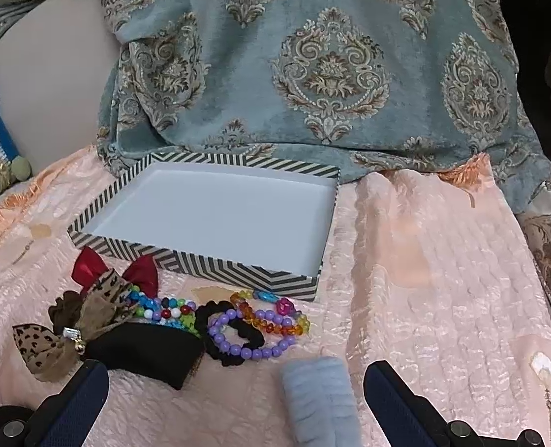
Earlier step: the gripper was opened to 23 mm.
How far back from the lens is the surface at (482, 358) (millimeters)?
Around 228 mm
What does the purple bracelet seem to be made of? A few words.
Plastic beads
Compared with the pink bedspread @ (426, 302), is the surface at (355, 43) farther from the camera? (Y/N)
Y
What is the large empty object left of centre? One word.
Box
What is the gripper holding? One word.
Nothing
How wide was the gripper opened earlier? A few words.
23 mm
